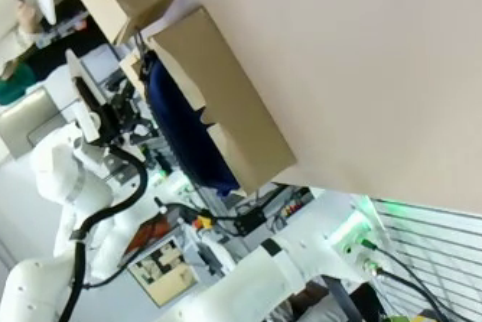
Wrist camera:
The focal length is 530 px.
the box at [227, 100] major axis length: 237 millimeters.
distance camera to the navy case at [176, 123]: 684 millimeters.
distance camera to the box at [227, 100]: 654 millimeters.
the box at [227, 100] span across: 78 millimeters.
